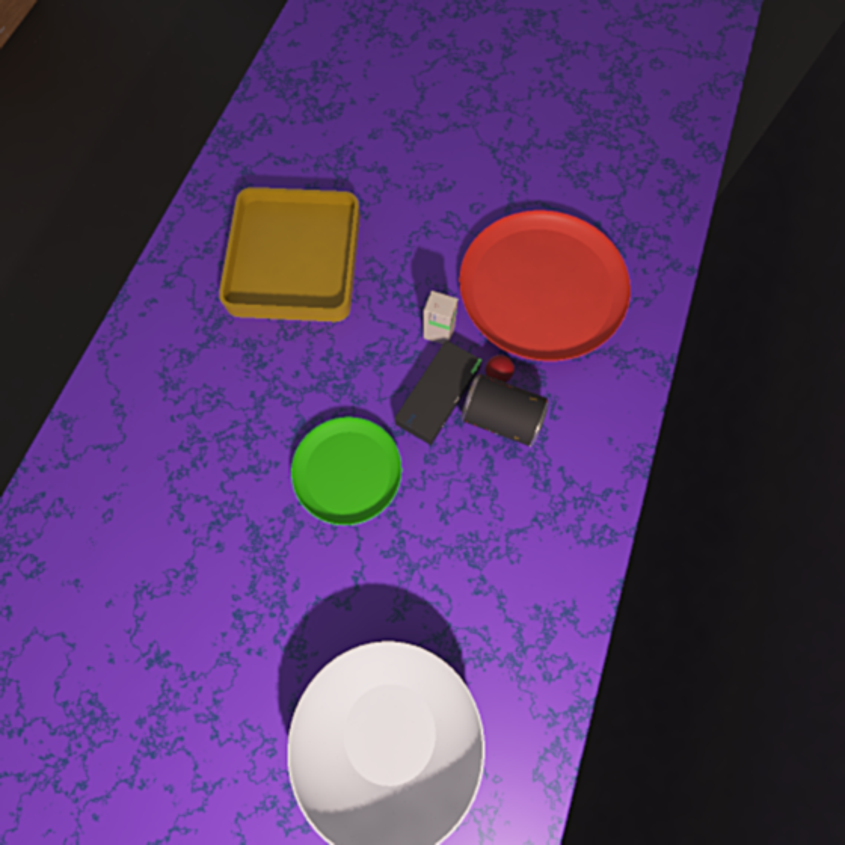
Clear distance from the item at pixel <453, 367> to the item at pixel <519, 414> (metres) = 0.007
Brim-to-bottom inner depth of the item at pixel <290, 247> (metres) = 0.025
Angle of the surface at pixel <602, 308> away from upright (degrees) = 89
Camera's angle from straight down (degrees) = 18
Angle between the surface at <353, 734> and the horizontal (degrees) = 0
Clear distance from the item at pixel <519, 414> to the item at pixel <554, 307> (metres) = 0.058
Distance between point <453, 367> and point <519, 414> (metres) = 0.129
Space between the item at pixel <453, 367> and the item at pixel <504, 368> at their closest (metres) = 0.008
